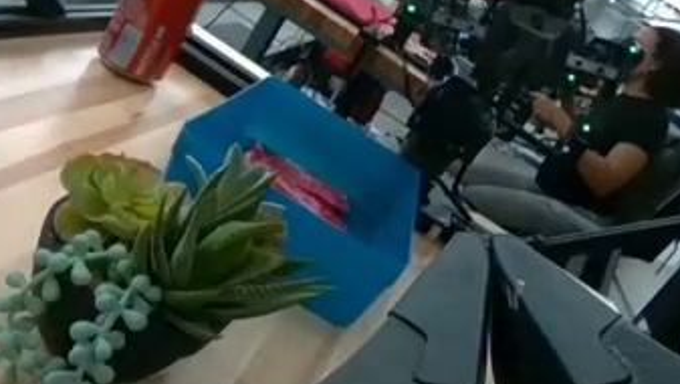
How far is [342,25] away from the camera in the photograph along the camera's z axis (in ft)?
5.75

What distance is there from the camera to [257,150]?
62.8 cm

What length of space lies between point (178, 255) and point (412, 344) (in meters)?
0.25

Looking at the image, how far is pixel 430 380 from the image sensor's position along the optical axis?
0.06 metres

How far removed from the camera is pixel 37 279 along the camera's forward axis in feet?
0.97

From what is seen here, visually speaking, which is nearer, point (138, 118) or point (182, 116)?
point (138, 118)

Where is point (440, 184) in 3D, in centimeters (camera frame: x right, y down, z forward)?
(12.0, -0.9, 76.0)

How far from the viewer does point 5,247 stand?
38.0 cm

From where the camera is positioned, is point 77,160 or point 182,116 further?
point 182,116

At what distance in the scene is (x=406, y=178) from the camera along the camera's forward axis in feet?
2.27

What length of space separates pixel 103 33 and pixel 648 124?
1498 mm

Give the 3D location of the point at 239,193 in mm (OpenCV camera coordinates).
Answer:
(-50, 0, 346)

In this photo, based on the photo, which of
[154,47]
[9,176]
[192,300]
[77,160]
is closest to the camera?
[192,300]

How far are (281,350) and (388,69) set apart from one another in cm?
141.7

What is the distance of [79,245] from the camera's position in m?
0.31

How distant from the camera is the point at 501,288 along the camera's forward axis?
8.7 centimetres

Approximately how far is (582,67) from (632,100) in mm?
1348

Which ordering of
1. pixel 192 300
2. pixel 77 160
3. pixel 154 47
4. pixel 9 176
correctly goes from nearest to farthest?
pixel 192 300
pixel 77 160
pixel 9 176
pixel 154 47

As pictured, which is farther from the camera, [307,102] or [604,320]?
[307,102]

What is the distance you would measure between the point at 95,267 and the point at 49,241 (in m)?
0.03

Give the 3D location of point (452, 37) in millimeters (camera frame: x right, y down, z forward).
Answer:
(102, -139, 572)

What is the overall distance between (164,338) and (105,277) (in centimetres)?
3.7

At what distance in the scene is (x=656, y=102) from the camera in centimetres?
172.7
